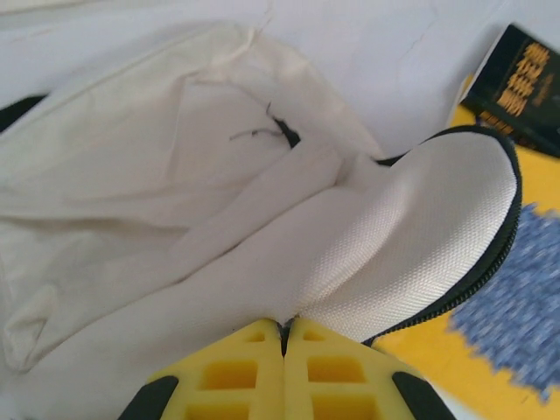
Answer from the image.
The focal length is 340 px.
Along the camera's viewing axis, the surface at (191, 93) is 36.6 cm out.
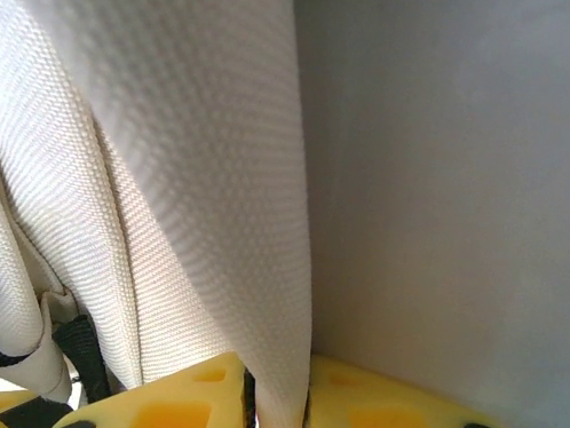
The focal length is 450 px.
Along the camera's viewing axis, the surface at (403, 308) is 7.4 cm out.
